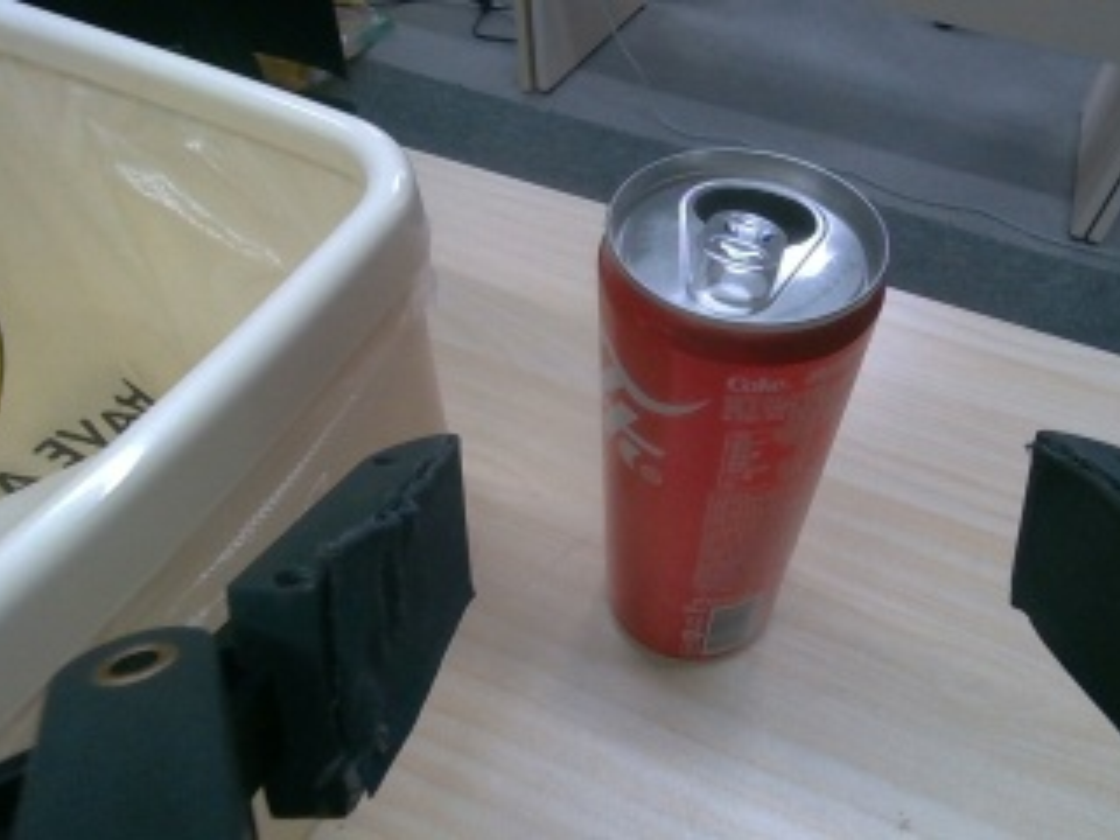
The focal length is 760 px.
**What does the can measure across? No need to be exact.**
Somewhere near 5 centimeters.

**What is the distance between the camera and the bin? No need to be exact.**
It's about 20 centimeters away.

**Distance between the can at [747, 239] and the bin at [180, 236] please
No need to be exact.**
Looks like 16 centimeters.

